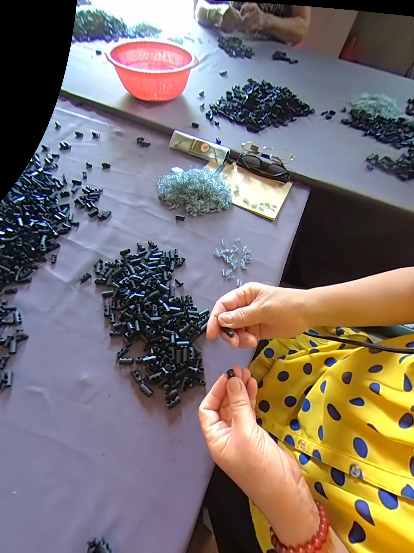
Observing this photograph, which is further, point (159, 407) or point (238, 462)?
point (159, 407)

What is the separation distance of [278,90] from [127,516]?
993 millimetres

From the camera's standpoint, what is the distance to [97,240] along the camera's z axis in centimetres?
43.4

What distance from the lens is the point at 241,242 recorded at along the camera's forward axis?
0.46 m

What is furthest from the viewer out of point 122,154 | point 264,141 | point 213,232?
point 264,141

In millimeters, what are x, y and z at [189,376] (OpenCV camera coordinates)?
(-24, 139, 319)

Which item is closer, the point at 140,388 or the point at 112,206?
the point at 140,388

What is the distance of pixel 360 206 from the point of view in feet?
1.76

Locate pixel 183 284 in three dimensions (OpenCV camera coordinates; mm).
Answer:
(-41, 15, 397)

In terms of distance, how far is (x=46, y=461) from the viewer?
270mm

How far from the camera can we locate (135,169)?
1.812 feet

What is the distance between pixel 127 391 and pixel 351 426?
0.29 m

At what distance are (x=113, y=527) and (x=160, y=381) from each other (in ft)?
0.48

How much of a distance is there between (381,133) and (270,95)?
0.35m

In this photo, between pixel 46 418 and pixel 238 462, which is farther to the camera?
pixel 46 418

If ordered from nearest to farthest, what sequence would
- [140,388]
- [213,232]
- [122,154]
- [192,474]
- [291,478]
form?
[291,478] < [192,474] < [140,388] < [213,232] < [122,154]

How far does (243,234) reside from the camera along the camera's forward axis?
0.47 metres

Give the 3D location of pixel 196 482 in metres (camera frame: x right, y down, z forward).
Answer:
(-0.012, 0.240, 0.267)

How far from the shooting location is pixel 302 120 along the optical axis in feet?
2.32

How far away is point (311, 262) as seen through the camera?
0.79 meters

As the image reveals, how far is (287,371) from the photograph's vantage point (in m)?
0.38

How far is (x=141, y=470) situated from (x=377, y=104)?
113.9cm

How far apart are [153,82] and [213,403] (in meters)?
0.81
